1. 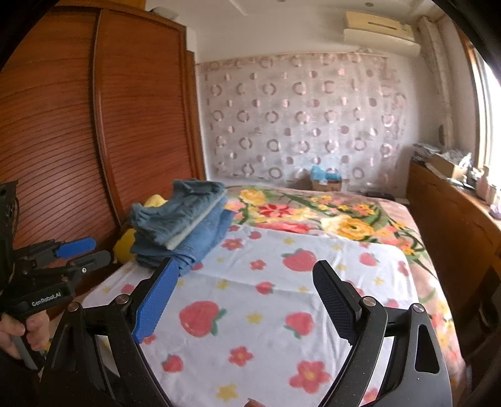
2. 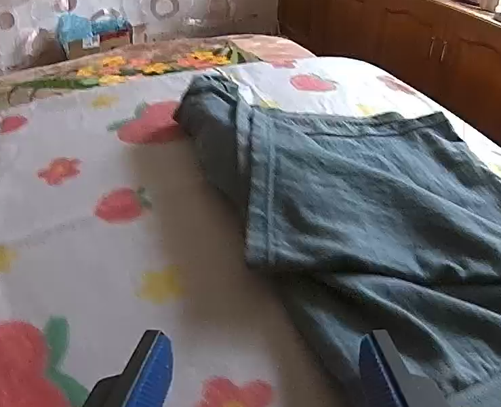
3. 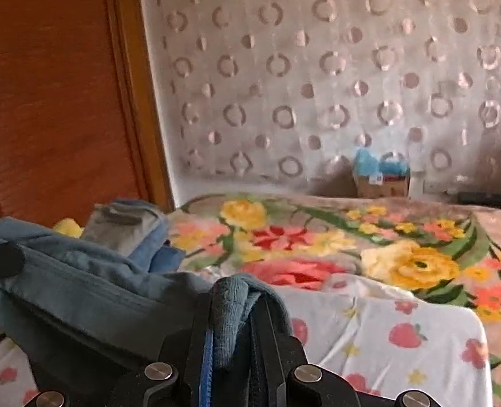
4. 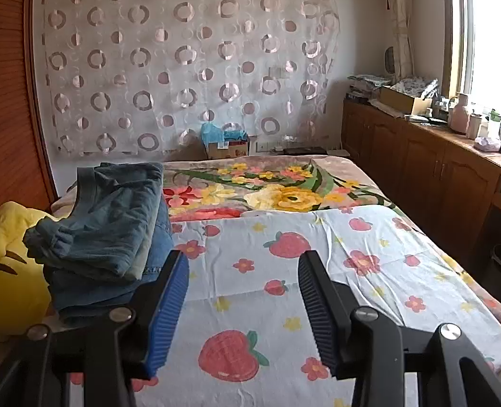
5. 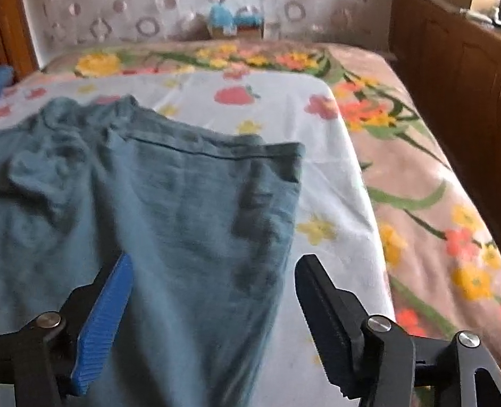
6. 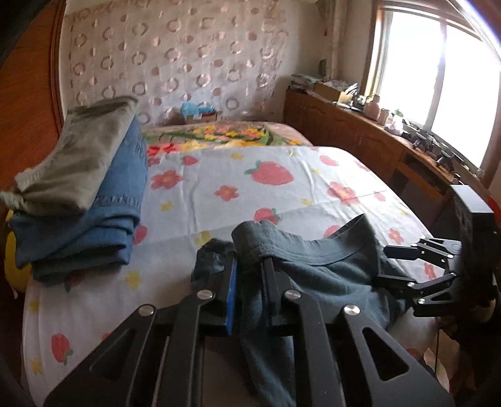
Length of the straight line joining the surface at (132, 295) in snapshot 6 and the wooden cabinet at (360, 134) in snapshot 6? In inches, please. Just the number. 63.8
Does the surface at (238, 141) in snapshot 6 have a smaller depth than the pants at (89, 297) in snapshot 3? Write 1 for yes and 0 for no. 0
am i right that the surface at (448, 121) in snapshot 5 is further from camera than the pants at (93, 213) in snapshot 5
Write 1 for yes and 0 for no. 1
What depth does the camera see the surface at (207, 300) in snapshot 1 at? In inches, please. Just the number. 13.0
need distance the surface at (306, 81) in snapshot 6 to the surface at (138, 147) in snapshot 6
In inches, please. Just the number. 80.6
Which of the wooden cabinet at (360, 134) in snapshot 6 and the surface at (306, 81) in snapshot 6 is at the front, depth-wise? wooden cabinet at (360, 134) in snapshot 6
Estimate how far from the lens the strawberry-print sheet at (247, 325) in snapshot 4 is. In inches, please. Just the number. 14.5
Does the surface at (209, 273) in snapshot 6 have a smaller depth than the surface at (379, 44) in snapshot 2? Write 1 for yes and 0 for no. 1
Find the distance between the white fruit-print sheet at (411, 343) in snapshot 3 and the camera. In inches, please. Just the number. 15.5
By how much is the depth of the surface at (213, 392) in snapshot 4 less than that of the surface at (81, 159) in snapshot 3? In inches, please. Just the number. 33.7
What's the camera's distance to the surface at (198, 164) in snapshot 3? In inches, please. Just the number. 96.0
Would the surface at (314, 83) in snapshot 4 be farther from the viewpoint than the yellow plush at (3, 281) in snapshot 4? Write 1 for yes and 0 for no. 1
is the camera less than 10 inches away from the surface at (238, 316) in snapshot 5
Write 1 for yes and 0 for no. 1
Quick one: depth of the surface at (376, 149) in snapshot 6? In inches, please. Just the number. 45.4
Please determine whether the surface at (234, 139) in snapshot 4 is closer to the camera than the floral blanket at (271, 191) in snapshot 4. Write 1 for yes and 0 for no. 0
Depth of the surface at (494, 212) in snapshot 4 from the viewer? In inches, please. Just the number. 43.5
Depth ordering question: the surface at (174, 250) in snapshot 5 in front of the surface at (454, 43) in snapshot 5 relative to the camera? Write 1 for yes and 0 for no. 1
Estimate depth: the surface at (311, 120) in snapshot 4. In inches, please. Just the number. 87.9
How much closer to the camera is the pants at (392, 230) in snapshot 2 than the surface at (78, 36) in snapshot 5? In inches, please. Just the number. 61.7
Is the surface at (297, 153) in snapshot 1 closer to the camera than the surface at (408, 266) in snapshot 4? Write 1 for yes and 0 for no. 0
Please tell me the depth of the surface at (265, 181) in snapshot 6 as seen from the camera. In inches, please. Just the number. 12.3
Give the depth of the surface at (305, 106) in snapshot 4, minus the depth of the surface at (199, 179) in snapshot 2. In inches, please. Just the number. 74.4
